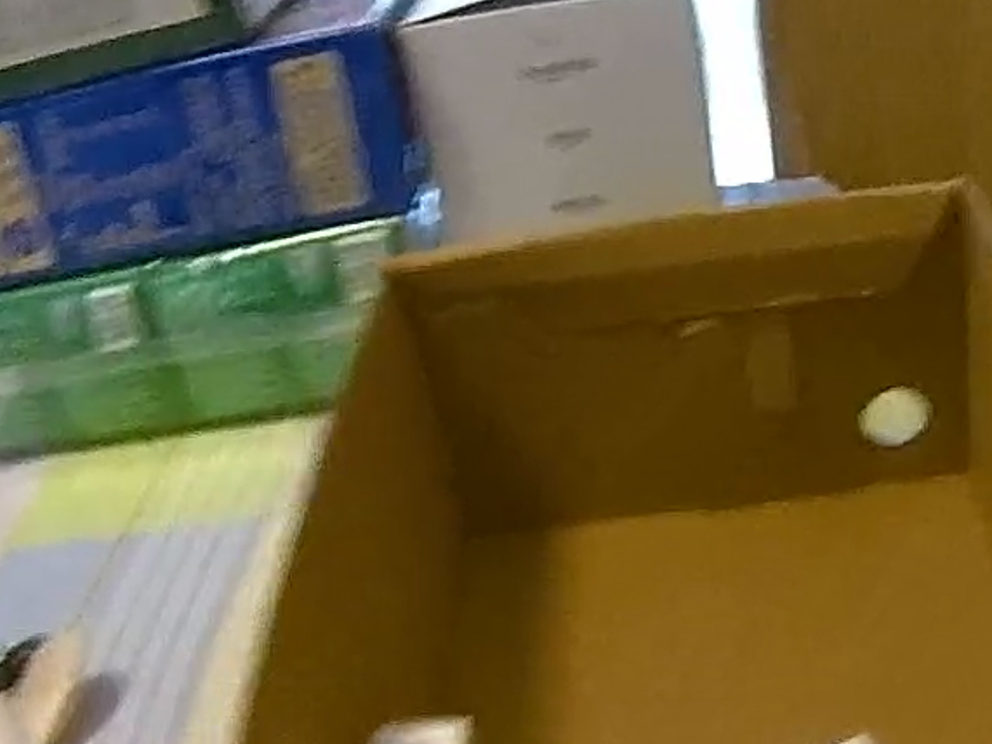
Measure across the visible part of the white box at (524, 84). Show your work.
Physical span ~ 12.8 cm
Opposite edges: (411, 101), (699, 60)
Span in the image = sqrt((699 - 411)**2 + (101 - 60)**2) = 291 px
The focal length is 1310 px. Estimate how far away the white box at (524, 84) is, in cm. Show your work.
Depth = focal length * physical span / span in the image = 1310 * 12.8 / 291 = 57.6 cm
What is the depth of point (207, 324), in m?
0.586
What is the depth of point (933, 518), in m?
0.500
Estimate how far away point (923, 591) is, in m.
0.469
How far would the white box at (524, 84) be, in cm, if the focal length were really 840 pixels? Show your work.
Depth = focal length * physical span / span in the image = 840 * 12.8 / 291 = 36.9 cm
